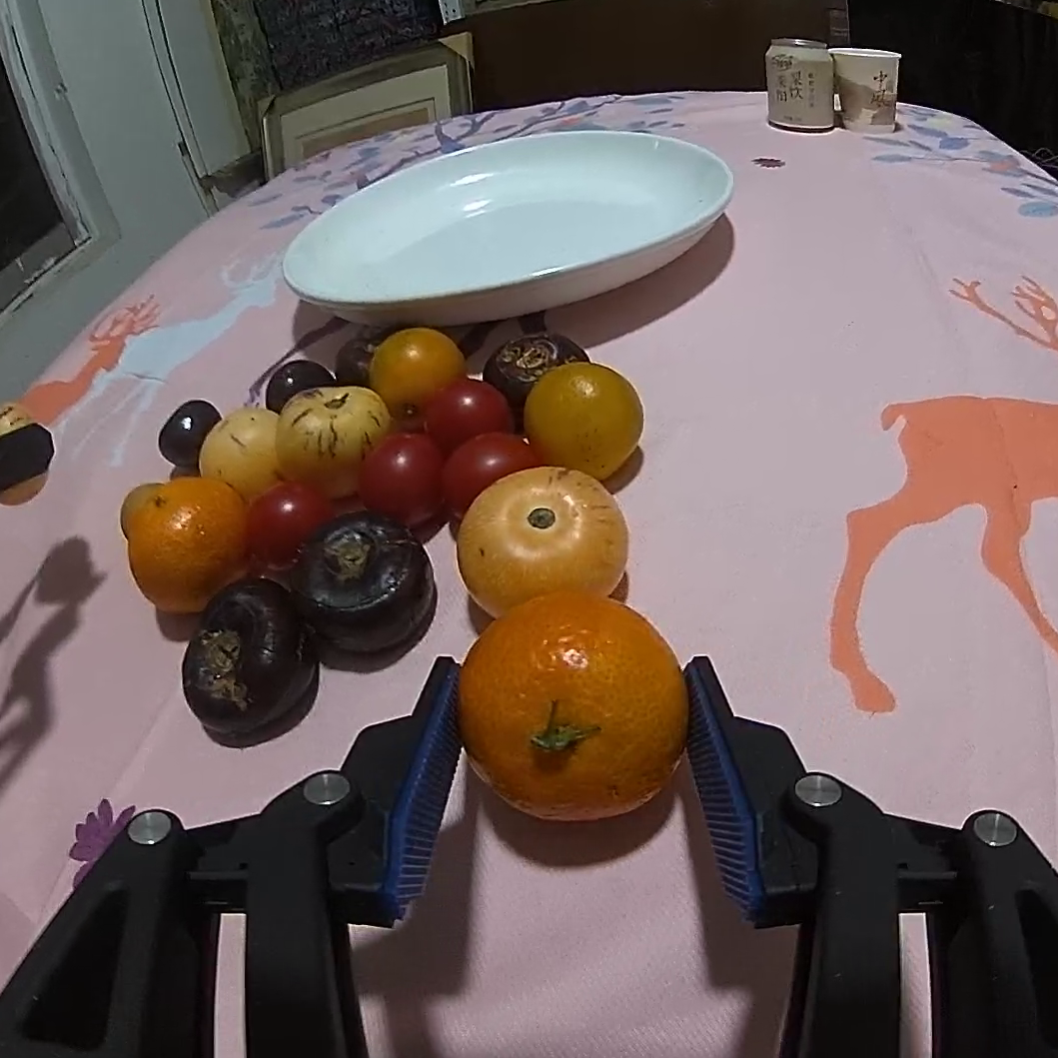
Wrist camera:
If a card slides sideways across the lens and the orange located at (185, 533) is still visible after the paper cup is hidden, which side did the card come from, right or left?
(a) right
(b) left
Answer:
(a)
Measured horizontally, which is nearer the right border of the photo: the fruit located at (573, 700) or the paper cup?
(a) the fruit
(b) the paper cup
Answer:
(b)
For the orange located at (185, 533) to be kept by the crop, which half of the frame should be trimmed off, left or right?
(a) right
(b) left
Answer:
(a)
Does the paper cup fail to be farther from the lens than the fruit located at (573, 700)?
(a) no
(b) yes
Answer:
(a)
